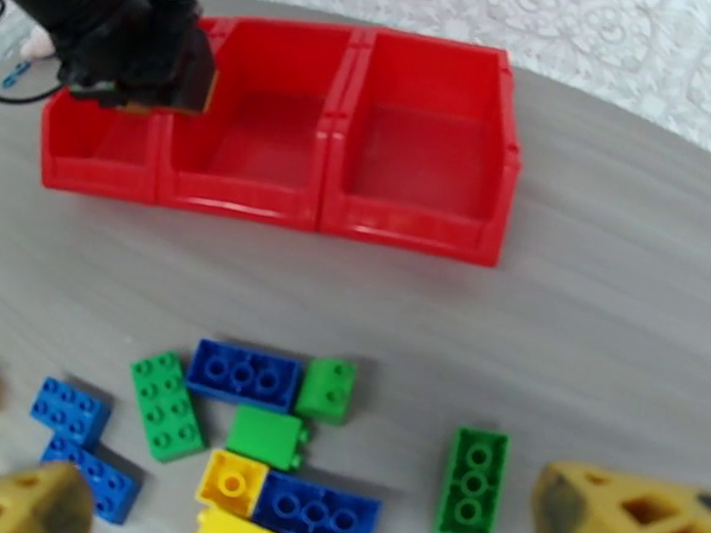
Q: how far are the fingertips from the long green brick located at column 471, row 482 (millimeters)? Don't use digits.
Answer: One hundred ninety-seven millimetres.
